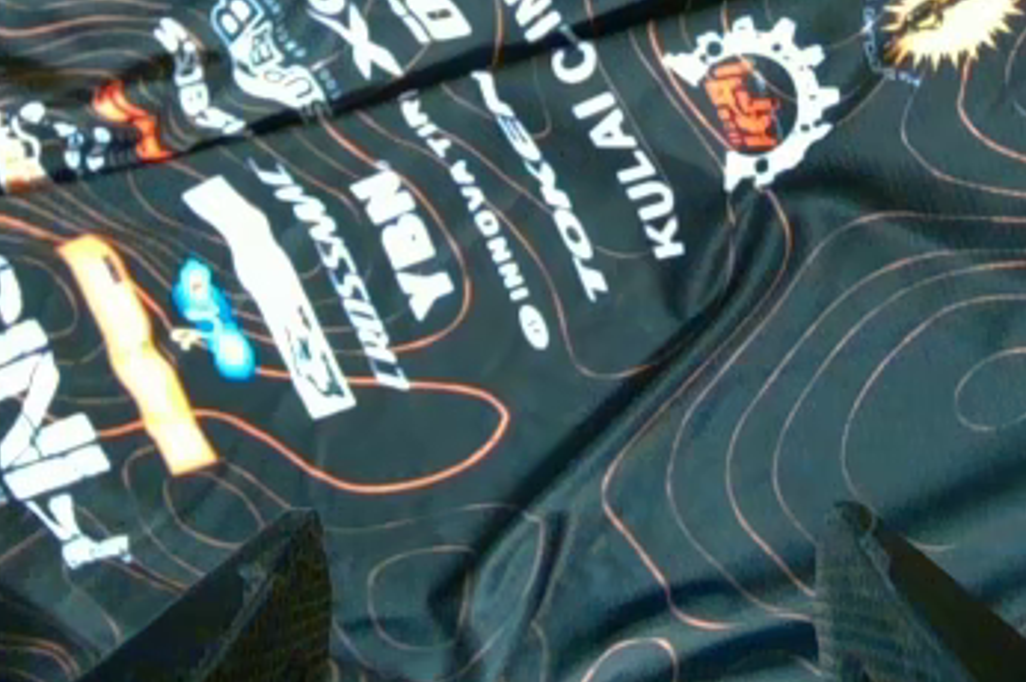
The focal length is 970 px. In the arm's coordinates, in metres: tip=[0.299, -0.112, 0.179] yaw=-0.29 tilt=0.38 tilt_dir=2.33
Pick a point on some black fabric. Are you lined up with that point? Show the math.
Black fabric: pixel (558, 134)
Going straight down, the gripper lands at: (795, 199)
Offset right in the picture ≈ -0.070 m
Offset up in the picture ≈ 0.015 m
Picture right, in the arm's axes = (cos(yaw), sin(yaw)) = (cos(-0.29), sin(-0.29)) = (0.958, -0.286)
Picture up, in the arm's axes = (-sin(yaw), cos(yaw)) = (0.286, 0.958)
Move = offset right × picture right + offset up × picture up = -0.070 × (0.958, -0.286) + 0.015 × (0.286, 0.958) = (-0.063, 0.034) m
New position = tip + move = (0.299, -0.112) + (-0.063, 0.034) = (0.236, -0.078) m
Distance to move = √((-0.063)² + 0.034²) = 0.072 m
Lined up (within 0.02 m)? 0.072 ≥ 0.02, so no
